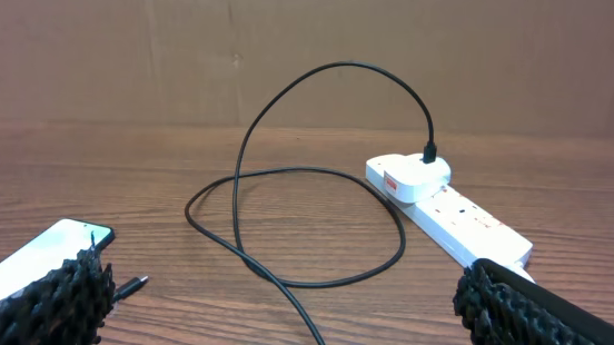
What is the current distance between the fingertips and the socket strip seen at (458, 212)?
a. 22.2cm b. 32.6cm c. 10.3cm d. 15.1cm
b
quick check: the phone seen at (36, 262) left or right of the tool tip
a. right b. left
b
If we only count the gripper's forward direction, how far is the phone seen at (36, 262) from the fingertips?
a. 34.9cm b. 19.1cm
b
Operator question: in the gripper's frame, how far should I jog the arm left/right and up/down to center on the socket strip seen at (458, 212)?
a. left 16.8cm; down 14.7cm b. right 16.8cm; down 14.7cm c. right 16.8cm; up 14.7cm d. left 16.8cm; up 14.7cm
b
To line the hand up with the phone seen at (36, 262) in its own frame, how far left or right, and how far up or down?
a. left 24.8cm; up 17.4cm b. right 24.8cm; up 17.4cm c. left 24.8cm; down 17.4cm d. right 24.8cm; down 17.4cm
c
